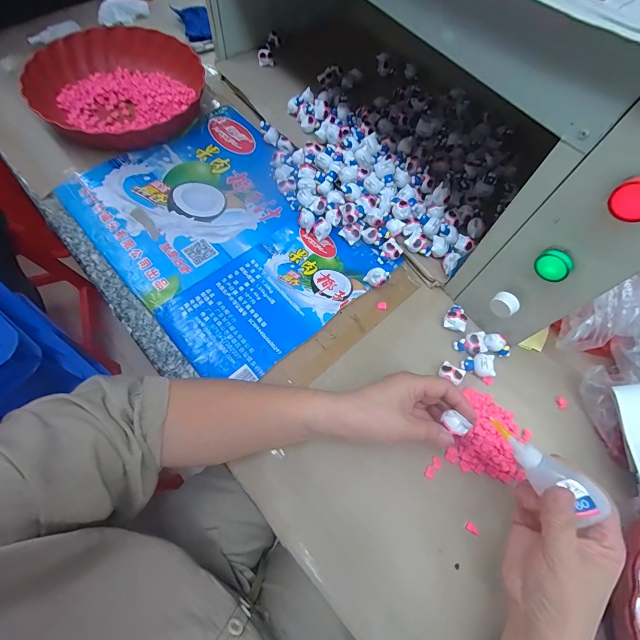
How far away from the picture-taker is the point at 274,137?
0.509 metres

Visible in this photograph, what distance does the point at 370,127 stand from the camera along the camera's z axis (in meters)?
0.479

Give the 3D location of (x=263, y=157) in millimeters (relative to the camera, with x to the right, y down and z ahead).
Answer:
(-86, -245, 504)

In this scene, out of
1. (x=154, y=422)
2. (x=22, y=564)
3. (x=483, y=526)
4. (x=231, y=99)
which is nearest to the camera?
(x=22, y=564)

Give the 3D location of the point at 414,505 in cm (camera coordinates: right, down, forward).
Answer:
(9.4, 18.5, 33.3)

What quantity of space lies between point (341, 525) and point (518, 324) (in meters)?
0.286

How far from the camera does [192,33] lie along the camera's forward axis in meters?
0.619

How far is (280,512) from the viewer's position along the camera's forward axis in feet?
1.081

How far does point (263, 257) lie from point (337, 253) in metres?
0.099

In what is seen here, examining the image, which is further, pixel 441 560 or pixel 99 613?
pixel 441 560

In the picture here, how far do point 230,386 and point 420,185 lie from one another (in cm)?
35.6

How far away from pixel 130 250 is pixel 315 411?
317 mm

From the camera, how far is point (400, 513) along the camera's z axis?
0.333 metres

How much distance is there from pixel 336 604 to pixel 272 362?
0.237m

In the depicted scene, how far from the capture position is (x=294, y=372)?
1.241 feet

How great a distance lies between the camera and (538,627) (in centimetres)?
23.6

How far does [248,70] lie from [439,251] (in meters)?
0.467

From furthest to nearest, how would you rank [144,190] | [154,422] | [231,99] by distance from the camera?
[231,99], [144,190], [154,422]

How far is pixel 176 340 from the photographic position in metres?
0.384

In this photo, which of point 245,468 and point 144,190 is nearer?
point 245,468

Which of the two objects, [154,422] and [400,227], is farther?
[400,227]

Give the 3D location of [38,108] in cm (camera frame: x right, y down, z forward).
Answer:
(-39.9, -30.0, 47.5)

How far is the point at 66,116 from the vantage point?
502 mm
